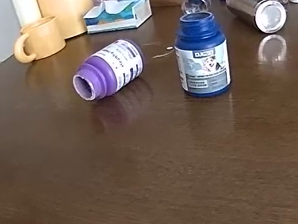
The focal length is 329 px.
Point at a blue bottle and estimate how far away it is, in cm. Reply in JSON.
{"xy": [202, 56], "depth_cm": 35.2}
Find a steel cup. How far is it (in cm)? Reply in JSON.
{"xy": [255, 10], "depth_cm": 50.3}
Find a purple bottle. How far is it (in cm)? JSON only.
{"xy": [111, 69], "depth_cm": 39.8}
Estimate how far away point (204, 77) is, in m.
0.369
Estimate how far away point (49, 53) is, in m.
0.639
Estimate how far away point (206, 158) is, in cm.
30.6
